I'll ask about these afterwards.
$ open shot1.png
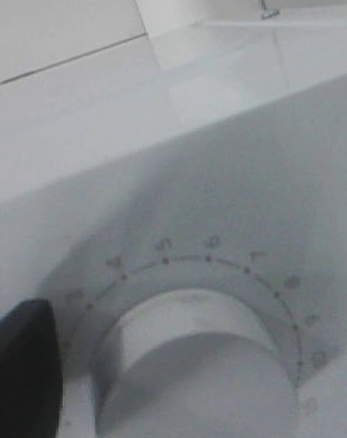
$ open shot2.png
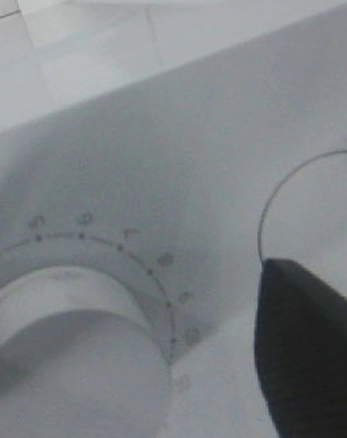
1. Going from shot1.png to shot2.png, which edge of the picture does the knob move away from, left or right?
right
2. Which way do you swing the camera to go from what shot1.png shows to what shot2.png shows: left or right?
right
